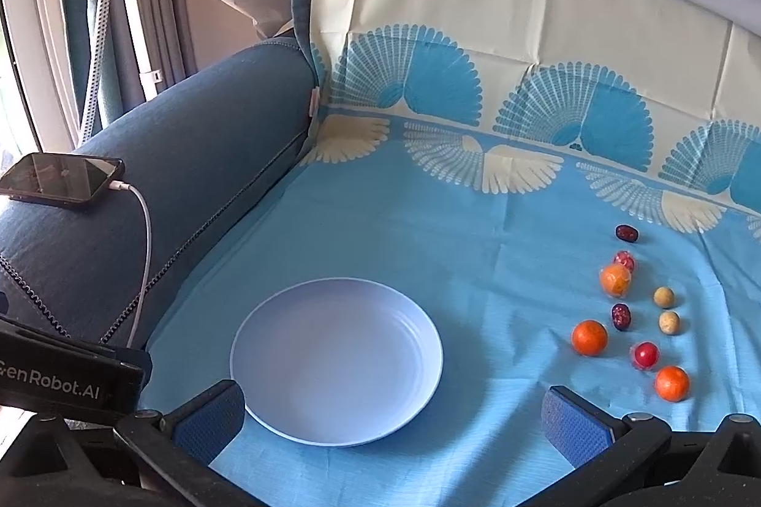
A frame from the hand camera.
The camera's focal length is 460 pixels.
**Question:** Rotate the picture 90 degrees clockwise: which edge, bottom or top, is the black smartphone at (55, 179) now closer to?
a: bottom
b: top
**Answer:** b: top

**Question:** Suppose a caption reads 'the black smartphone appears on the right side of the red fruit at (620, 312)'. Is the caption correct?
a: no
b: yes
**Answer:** a: no

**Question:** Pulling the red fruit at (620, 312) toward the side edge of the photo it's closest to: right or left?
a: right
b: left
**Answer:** a: right

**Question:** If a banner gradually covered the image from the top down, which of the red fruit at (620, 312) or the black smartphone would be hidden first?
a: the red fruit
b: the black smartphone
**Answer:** b: the black smartphone

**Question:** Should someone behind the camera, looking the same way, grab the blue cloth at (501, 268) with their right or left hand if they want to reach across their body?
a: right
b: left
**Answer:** b: left

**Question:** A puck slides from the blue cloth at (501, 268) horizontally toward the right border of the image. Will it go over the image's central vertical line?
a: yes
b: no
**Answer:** b: no

